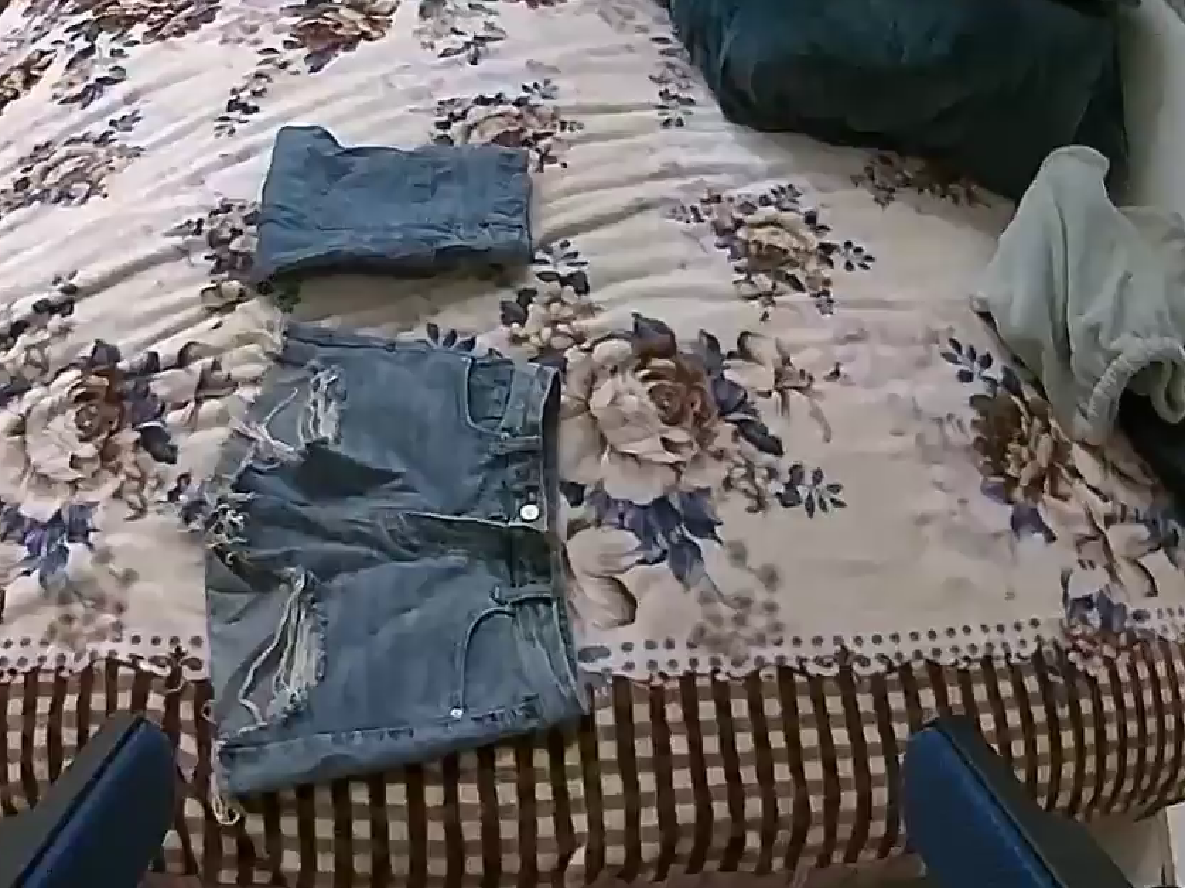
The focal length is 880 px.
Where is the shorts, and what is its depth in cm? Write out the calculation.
Position in the image: (398, 559)
Opposite edges: (206, 569), (558, 536)
Span in pixels = sqrt((558 - 206)**2 + (569 - 536)**2) = 354 px
Real span ~ 31.5 cm
Distance from the camera = focal length * real span / span in pixels = 880 * 31.5 / 354 = 78.3 cm
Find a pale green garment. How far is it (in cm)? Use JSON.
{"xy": [1098, 304], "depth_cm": 81.2}
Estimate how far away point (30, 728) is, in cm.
64.7
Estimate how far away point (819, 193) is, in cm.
102.5
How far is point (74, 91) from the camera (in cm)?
110.0
